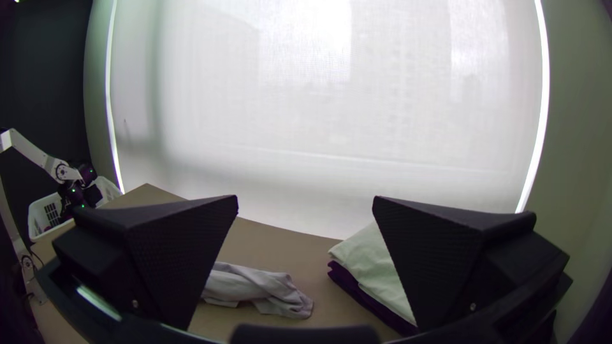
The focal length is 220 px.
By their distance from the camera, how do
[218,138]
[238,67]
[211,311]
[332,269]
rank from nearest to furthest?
[211,311] → [332,269] → [238,67] → [218,138]

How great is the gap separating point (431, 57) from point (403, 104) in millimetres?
147

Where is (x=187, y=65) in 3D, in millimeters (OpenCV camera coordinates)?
(-407, -273, 632)

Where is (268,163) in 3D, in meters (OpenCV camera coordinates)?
(-0.113, 0.051, 0.635)

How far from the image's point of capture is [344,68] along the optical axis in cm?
51.4

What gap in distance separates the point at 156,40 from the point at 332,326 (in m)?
1.05

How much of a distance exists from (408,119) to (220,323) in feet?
2.01

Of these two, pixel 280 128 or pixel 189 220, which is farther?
pixel 280 128

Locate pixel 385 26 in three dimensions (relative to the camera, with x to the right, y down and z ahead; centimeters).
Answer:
(19.5, -29.6, 45.9)

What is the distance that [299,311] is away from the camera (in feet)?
1.05

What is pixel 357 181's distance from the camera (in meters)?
0.58

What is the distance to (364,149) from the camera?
552mm

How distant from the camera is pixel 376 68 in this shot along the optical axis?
0.49 metres

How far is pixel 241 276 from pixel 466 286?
0.41 metres

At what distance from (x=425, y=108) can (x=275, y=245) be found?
518 mm

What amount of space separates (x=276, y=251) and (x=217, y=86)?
0.51 metres

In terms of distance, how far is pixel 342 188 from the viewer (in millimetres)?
594

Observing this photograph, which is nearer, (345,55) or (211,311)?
(211,311)

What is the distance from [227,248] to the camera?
0.49 metres

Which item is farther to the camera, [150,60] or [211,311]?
[150,60]

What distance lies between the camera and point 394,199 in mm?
91

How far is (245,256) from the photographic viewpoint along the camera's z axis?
1.558 ft

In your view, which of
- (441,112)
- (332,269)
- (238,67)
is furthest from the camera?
(238,67)
